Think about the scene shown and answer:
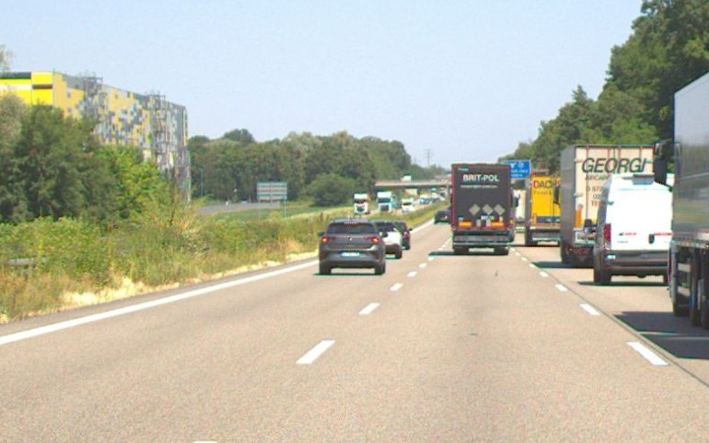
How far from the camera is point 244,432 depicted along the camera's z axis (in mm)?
21898

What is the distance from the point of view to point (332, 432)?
21946 millimetres

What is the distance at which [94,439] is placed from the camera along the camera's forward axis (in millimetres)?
20850

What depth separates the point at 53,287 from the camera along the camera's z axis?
51.2 m

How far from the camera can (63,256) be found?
54301 millimetres

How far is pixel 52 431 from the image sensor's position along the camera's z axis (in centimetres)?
2179

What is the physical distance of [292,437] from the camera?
69.1 feet

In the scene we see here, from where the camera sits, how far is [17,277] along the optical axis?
52.0 m
